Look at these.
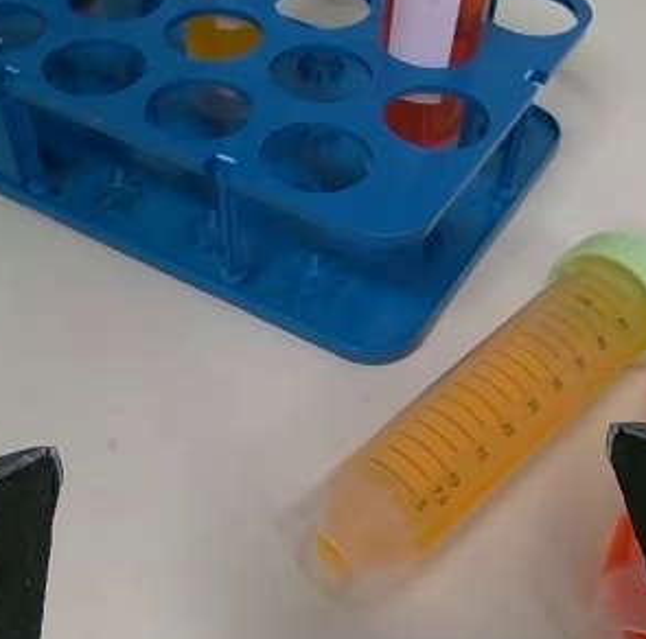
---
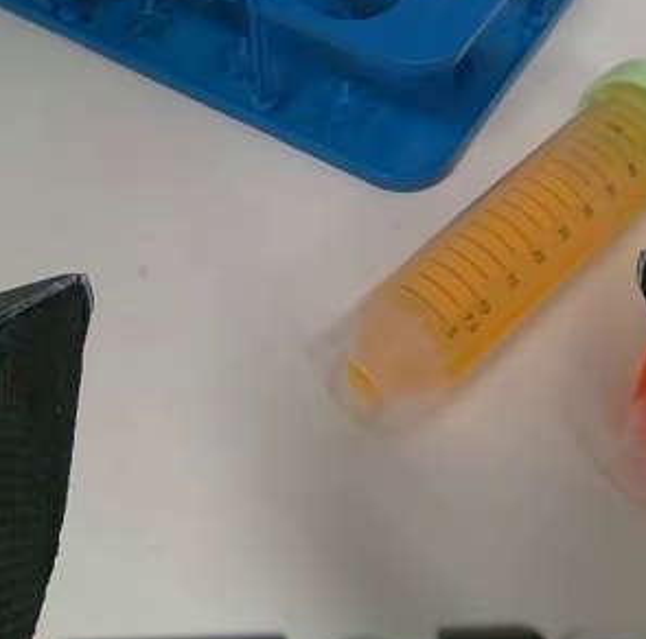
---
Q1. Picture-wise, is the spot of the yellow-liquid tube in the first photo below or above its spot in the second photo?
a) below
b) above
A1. a) below

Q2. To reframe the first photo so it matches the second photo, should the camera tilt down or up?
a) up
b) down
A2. b) down

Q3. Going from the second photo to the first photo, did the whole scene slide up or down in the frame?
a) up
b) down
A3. b) down

